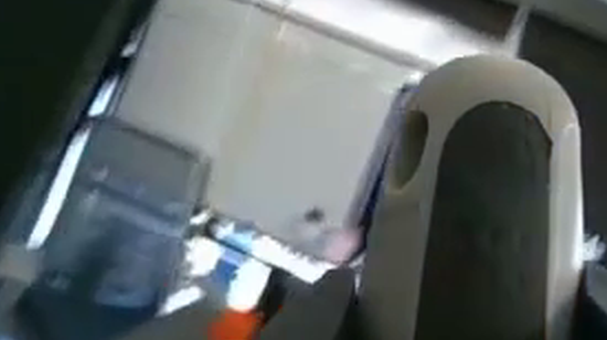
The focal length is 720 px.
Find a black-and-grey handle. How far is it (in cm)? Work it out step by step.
Location: (469, 281)
Edge pixels: (362, 303), (566, 331)
Span in pixels = √((566 - 362)² + (331 - 303)²) = 206 px
Actual span ≈ 2.6 cm
Distance = focal length × actual span / span in pixels = 720 × 2.6 / 206 = 9.1 cm
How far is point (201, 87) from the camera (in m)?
2.898
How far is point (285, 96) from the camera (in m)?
2.875
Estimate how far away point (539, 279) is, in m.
0.089
